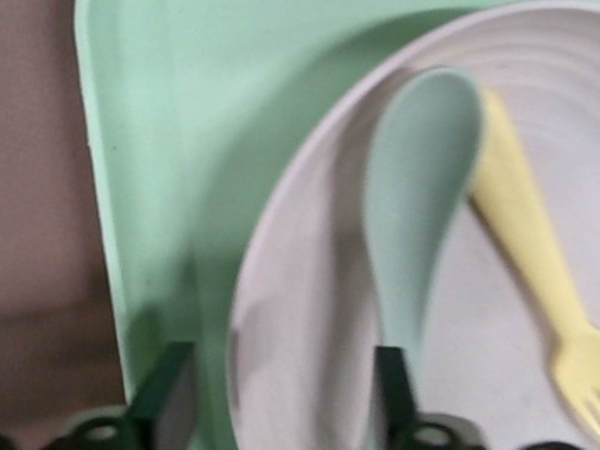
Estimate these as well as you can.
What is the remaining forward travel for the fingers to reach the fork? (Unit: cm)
About 7.5 cm.

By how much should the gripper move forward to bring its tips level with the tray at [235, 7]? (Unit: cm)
About 2.1 cm.

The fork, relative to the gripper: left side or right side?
Right.

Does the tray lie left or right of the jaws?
Left.

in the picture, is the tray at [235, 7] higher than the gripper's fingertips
Yes.

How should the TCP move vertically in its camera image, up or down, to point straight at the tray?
Up.

